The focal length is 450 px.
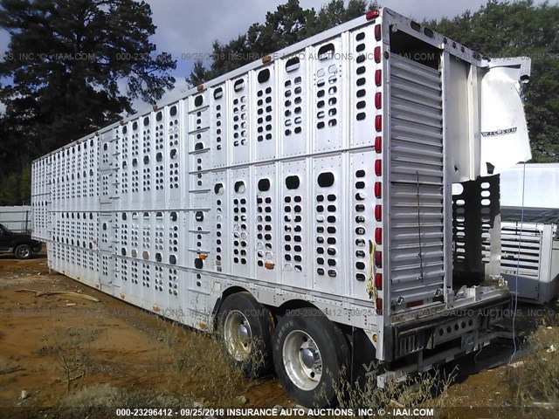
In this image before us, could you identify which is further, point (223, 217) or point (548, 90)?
point (548, 90)

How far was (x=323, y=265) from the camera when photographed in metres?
4.46

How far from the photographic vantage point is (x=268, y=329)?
5.15 m

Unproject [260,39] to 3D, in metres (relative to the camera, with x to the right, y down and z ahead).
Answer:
(-1.15, -10.36, 27.56)

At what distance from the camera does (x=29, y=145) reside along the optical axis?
2795 cm

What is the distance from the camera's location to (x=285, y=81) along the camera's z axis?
4984mm

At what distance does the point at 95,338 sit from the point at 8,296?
4.83 metres

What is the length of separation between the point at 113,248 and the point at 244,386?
522cm

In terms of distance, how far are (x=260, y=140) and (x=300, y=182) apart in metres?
0.88

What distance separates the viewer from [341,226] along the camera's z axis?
428cm

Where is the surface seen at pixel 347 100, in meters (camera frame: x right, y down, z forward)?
(0.64, -1.03, 4.29)

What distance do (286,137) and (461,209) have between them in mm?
2793

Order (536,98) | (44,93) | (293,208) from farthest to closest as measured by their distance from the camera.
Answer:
(44,93), (536,98), (293,208)

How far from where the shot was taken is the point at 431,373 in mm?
5086

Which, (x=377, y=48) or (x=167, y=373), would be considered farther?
(x=167, y=373)

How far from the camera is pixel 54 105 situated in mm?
27031

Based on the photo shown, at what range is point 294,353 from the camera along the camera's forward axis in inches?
187

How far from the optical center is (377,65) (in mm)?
4008

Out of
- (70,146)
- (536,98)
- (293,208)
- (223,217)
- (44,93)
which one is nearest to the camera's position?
(293,208)

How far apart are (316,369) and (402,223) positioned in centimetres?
168

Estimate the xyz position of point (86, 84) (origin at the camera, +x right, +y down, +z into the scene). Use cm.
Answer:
(-1167, -760, 2739)

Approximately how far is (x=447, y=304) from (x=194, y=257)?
3553mm
